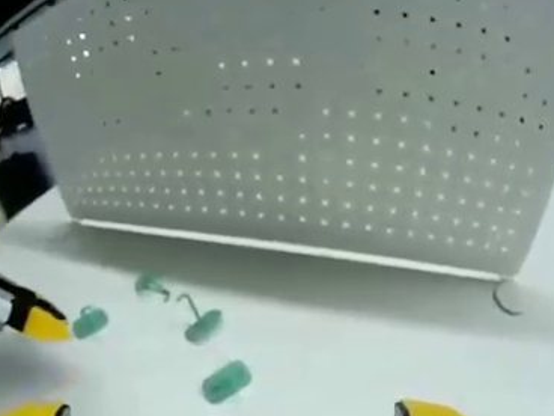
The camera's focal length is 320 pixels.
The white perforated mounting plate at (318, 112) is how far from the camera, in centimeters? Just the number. 30.8
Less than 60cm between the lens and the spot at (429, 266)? Yes.
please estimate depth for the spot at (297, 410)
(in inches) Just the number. 8.8
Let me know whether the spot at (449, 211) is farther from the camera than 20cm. Yes.
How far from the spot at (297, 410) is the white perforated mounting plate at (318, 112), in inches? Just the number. 10.8
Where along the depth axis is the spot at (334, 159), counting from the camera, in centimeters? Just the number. 32.9
